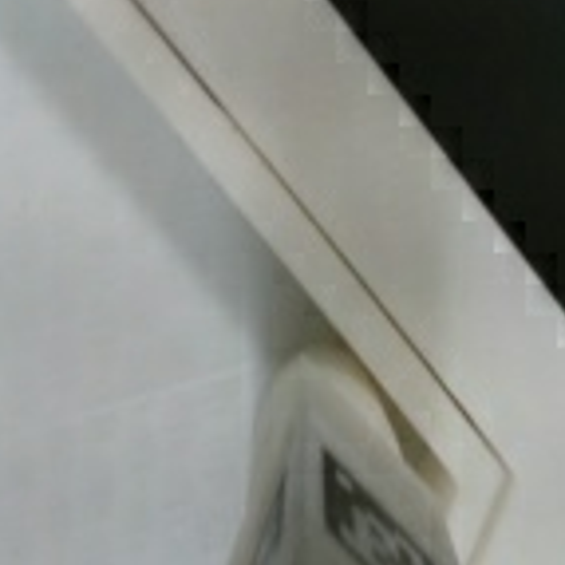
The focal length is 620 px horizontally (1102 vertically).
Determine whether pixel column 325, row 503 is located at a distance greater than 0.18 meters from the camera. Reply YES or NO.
NO
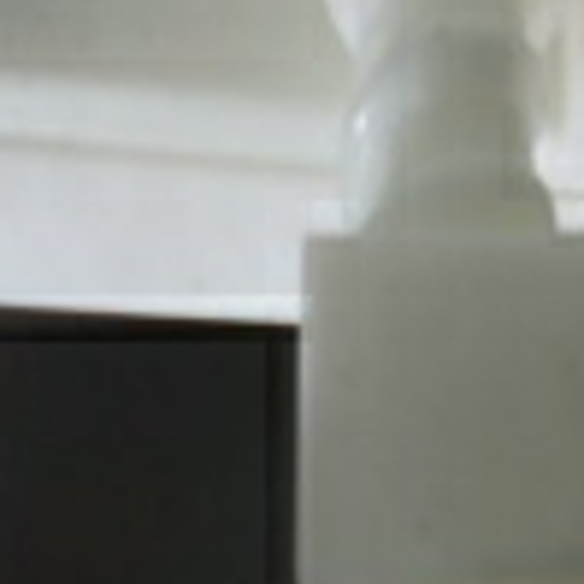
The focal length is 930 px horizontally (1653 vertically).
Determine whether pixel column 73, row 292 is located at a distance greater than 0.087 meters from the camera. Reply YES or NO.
YES
